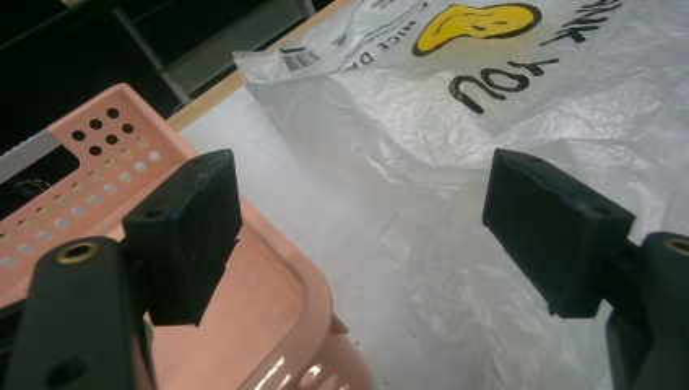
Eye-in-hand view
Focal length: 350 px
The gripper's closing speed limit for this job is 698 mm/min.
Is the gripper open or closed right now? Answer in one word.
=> Open
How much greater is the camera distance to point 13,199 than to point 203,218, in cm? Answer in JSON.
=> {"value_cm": 125.1}
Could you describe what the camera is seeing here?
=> A pink plastic basket with holes in its side sits at the left of a white tabletop, and a crumpled, translucent plastic bag with a yellow smiley face and black lettering lies on the right. Two dark gripper fingers reach in from the left and right edges of the view.
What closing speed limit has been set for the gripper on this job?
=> The closing speed limit is 698 mm/min.
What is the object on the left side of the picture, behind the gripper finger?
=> It is a pink plastic basket with rows of holes in its side.
